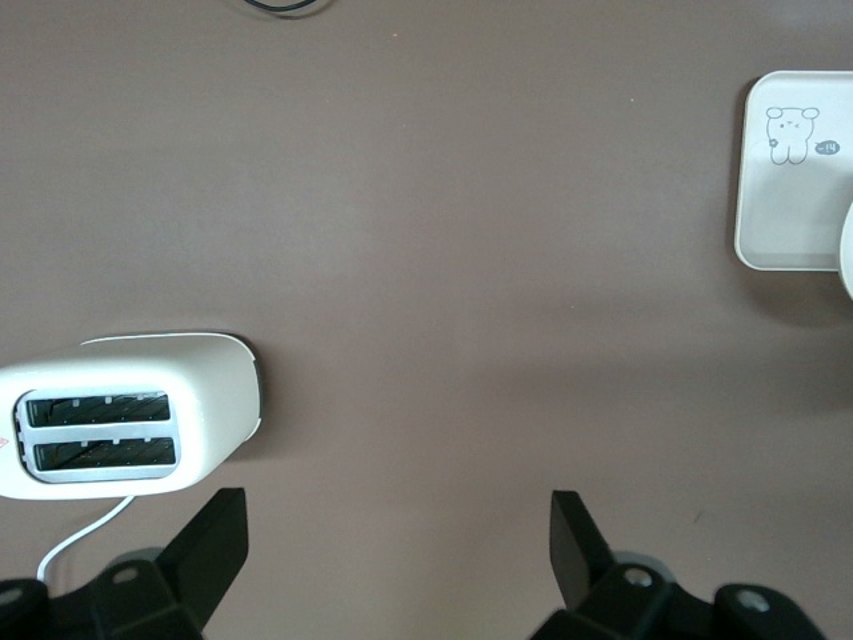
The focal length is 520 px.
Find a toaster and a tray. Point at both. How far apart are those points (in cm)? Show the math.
Toaster: at (127, 412), depth ≈ 50.7 cm
Tray: at (785, 202), depth ≈ 59.5 cm
Gap in the image plane ≈ 74.9 cm
Depth gap = 59.5 - 50.7 = 8.8 cm
Distance = sqrt(gap in the image plane^2 + depth gap^2) = sqrt(74.9^2 + 8.8^2) = 75.4 cm
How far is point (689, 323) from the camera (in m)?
0.617
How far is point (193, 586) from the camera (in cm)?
11.9
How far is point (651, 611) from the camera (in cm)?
9.4
